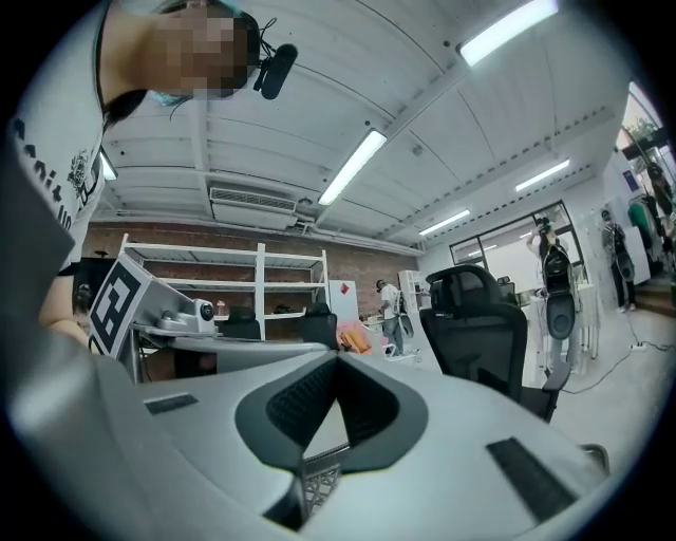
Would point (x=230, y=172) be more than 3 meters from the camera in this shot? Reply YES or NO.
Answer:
NO
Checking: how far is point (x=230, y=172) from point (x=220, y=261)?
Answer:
approx. 1.25 meters
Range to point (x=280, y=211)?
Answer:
approx. 2.23 meters
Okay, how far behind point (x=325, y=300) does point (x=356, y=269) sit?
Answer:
approx. 1.15 meters
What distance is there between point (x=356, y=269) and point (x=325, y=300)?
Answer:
approx. 1.36 meters
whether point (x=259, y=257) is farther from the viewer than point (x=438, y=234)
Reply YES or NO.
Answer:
NO
